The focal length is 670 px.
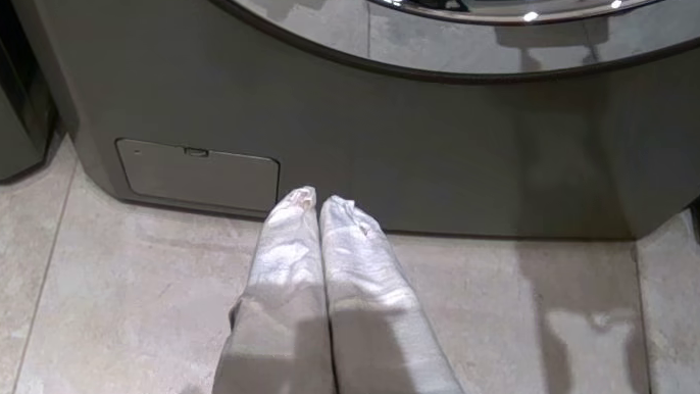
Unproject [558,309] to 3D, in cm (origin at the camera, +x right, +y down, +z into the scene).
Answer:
(23.0, 12.7, 77.0)

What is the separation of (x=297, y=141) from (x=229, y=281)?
0.206 meters

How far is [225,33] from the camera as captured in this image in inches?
19.47

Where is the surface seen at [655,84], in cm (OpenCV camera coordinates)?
(22.8, -8.3, 54.9)

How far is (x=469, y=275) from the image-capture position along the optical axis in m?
0.776

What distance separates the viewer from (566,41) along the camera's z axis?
0.486m

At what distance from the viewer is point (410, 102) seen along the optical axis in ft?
1.834

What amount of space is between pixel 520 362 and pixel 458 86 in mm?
341

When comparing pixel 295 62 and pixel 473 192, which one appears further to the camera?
pixel 473 192

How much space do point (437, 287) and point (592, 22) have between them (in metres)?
0.367

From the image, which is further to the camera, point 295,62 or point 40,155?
point 40,155

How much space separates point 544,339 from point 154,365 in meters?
0.424

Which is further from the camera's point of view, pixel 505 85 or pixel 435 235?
pixel 435 235

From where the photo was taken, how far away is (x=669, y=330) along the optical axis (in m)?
0.775

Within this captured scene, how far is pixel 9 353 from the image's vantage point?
65.9cm

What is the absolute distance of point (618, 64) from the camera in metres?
0.523

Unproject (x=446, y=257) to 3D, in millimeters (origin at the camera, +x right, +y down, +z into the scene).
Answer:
(108, 71, 781)

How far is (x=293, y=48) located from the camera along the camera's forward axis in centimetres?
50.6

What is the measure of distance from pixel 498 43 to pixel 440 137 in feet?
0.431

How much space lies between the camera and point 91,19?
490mm

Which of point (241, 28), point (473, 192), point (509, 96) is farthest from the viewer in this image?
point (473, 192)

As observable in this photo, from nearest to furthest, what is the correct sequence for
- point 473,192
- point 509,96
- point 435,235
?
point 509,96 < point 473,192 < point 435,235

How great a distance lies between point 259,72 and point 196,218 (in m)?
0.285
